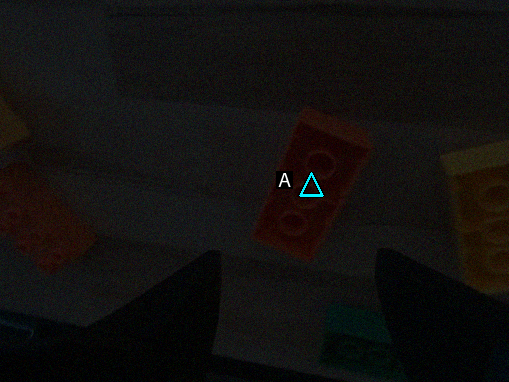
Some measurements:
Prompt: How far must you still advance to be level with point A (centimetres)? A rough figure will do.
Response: 4 cm ahead.

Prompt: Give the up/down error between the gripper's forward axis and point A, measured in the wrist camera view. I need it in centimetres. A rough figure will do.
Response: Target offset 1 cm up.

